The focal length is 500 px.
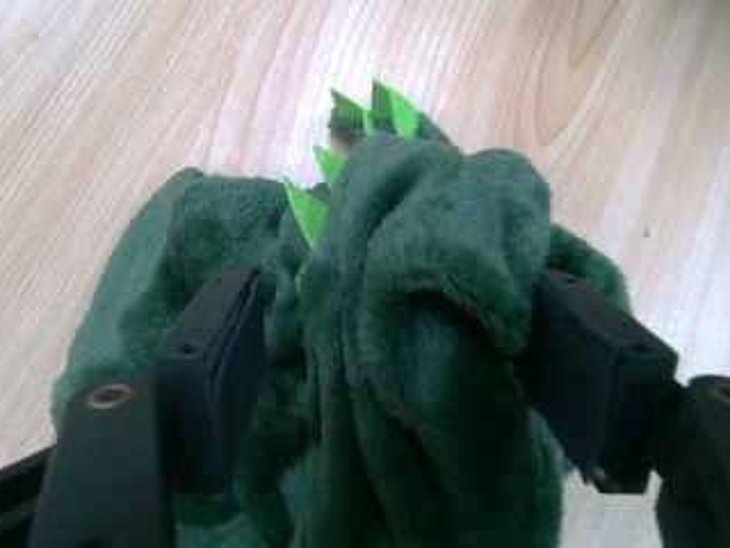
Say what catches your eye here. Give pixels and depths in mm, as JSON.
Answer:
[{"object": "cloth", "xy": [404, 343], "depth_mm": 78}]

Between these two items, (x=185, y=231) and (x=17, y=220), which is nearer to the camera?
(x=185, y=231)

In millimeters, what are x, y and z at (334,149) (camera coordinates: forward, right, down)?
(200, -13, -50)

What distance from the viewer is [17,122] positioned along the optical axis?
0.629ft

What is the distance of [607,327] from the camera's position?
0.08 meters

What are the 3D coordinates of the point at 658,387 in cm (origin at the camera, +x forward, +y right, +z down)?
(7.1, 4.1, 1.6)

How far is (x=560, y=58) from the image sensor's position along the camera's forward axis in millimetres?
215

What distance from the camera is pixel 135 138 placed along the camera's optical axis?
7.66 inches

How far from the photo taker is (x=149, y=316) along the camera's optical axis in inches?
5.40

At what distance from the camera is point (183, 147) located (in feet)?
0.64

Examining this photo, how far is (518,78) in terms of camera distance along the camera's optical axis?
0.21 meters

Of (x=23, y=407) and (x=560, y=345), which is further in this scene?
(x=23, y=407)

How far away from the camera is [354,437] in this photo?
0.08 metres

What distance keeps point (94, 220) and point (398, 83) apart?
134 millimetres

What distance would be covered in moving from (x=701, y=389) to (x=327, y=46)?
0.622 ft

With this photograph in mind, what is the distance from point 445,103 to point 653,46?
0.313 ft

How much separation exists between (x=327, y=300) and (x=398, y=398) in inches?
0.89

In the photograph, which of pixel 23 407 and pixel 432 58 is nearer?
pixel 23 407
